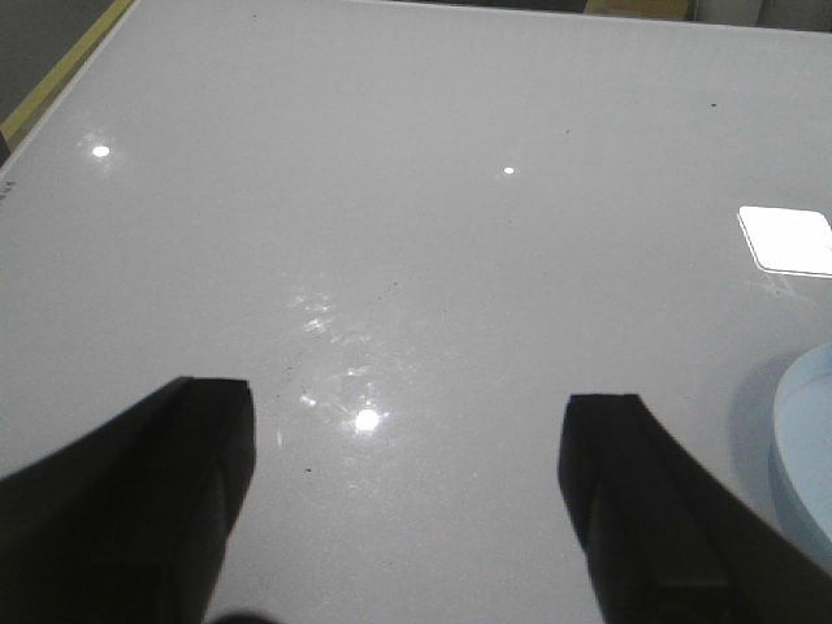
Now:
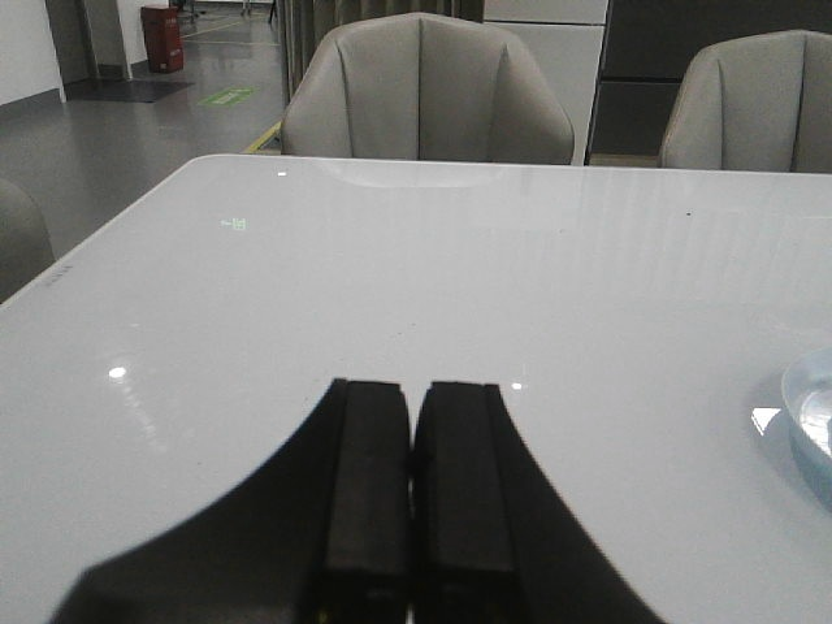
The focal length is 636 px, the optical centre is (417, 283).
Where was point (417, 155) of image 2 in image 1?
out of view
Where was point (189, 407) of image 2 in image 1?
hidden
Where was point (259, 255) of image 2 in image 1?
[225, 165]
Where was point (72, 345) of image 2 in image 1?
[27, 306]
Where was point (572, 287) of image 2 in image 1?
[569, 223]
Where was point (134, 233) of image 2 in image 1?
[81, 126]
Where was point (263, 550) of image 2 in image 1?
on the gripper
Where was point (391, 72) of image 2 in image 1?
out of view
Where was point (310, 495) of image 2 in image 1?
on the gripper
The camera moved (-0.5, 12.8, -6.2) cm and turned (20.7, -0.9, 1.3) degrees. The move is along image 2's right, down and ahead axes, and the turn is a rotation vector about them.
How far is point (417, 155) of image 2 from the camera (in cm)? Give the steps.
Same point in image 1: out of view, so can't triangulate
Depth by eye ≈ 118.1 cm
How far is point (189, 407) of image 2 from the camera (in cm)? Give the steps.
Same point in image 1: hidden, so can't triangulate
Depth by eye ≈ 39.8 cm
